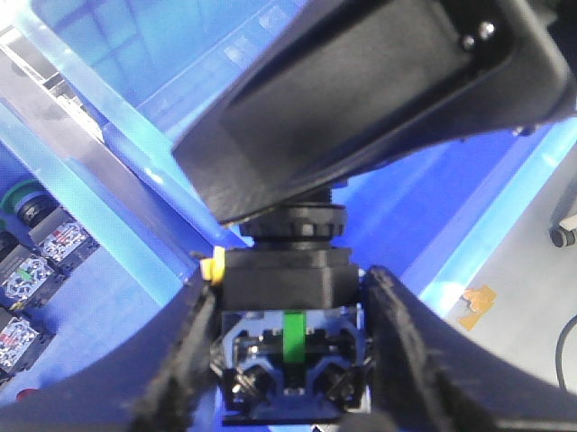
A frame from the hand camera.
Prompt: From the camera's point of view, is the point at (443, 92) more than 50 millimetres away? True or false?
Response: true

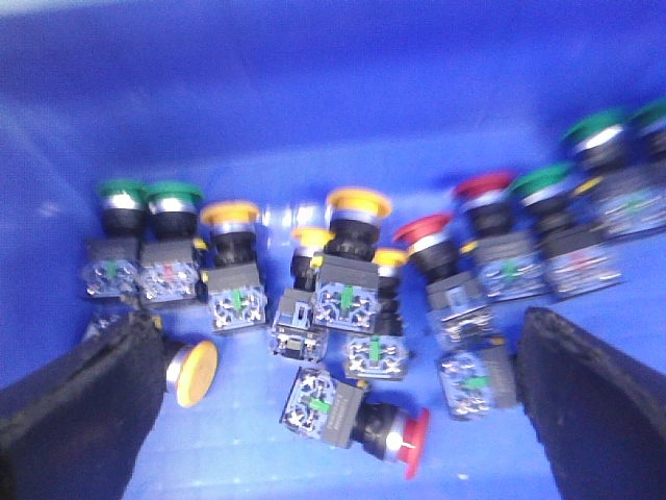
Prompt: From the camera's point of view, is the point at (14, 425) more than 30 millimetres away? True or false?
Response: true

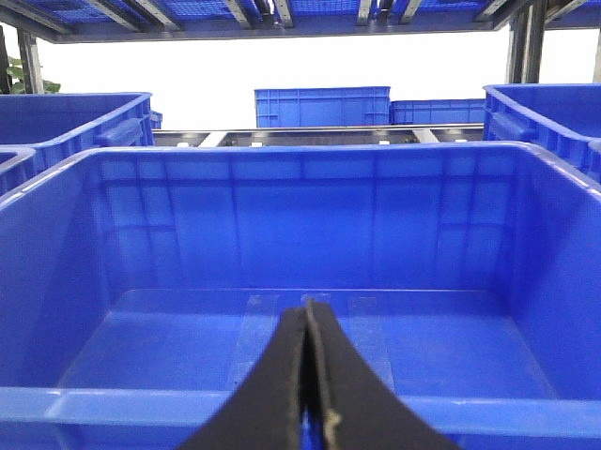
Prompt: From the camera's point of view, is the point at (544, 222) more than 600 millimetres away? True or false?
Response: false

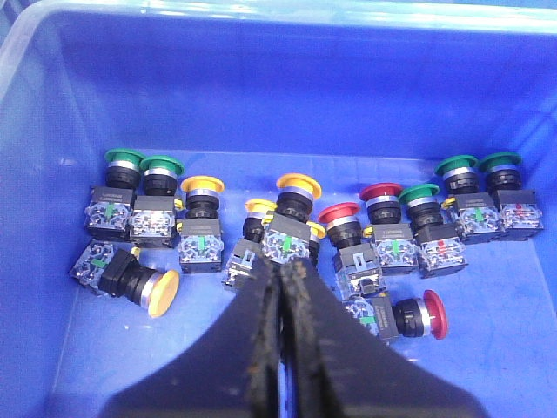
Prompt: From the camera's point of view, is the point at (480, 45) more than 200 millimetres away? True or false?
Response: true

